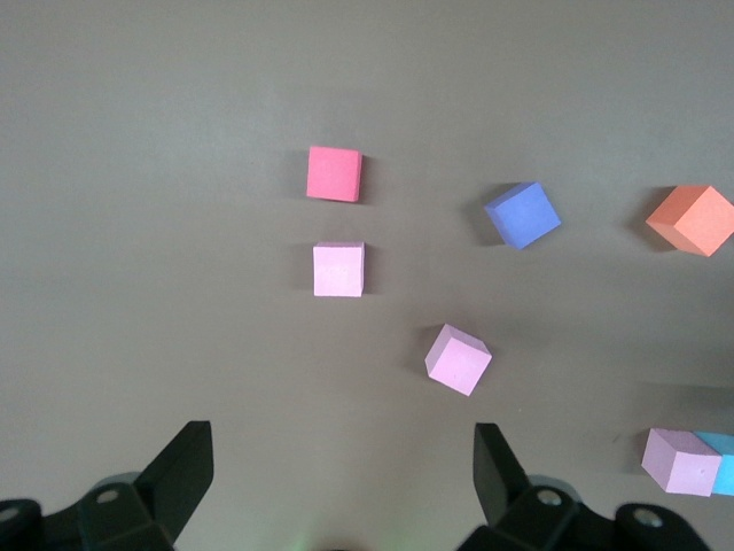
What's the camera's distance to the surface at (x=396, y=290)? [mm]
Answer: 621
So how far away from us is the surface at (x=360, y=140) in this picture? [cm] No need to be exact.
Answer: 58
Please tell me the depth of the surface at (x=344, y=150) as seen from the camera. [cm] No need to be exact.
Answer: 53
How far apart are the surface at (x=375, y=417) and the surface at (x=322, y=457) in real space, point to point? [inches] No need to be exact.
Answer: 4
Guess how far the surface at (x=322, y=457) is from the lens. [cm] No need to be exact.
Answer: 68
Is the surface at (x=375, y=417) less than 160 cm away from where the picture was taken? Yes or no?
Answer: Yes.
